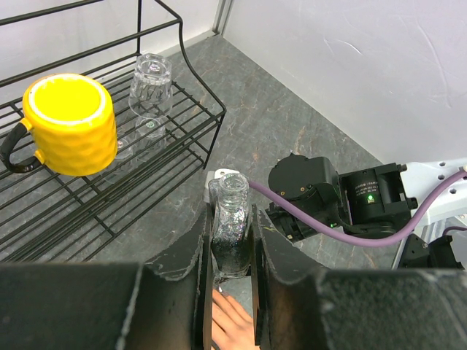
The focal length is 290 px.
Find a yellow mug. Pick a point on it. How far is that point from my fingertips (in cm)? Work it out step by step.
Where the fingertips would meet: pixel (234, 211), depth ≈ 14.9 cm
Yellow mug: pixel (68, 118), depth ≈ 28.2 cm
Forward = object depth − fingertip depth = 28.2 − 14.9 = 13.3 cm
Right of the fingertips ≈ -16.6 cm
Down from the fingertips ≈ -7.6 cm
Total distance = √(forward² + right² + down²) = √(13.3² + (-16.6)² + (-7.6)²) = 22.6 cm
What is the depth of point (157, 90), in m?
0.392
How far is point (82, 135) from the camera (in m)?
0.288
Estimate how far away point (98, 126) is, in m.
0.294
